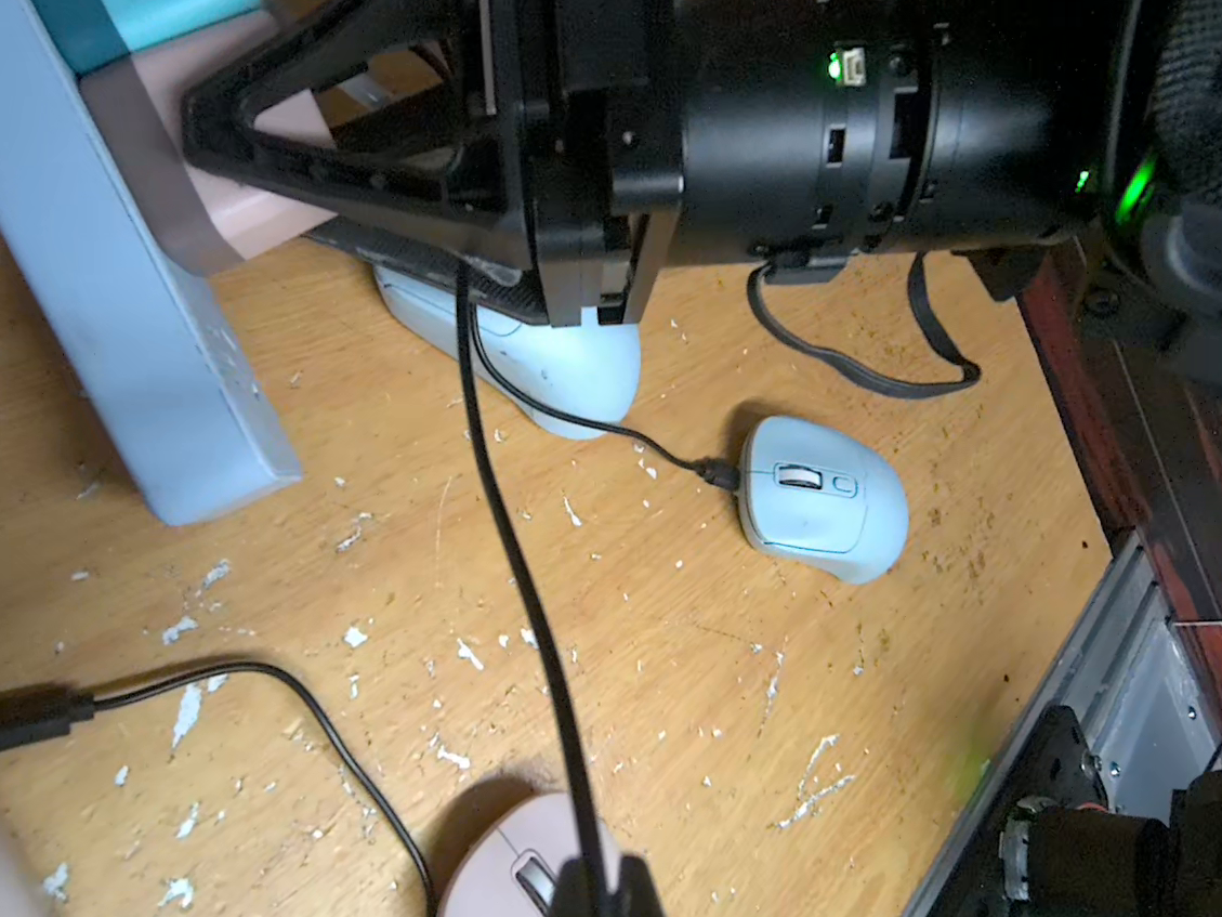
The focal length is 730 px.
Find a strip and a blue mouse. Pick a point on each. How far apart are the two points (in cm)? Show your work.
Strip: at (62, 190), depth ≈ 15.3 cm
Blue mouse: at (819, 498), depth ≈ 30.9 cm
Difference in the image plane ≈ 21.8 cm
Depth difference = 30.9 − 15.3 = 15.6 cm
Total distance = √(difference in the image plane² + depth difference²) = √(21.8² + 15.6²) = 26.8 cm
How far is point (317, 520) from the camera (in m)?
0.22
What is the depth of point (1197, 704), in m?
0.56
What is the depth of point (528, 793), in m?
0.24
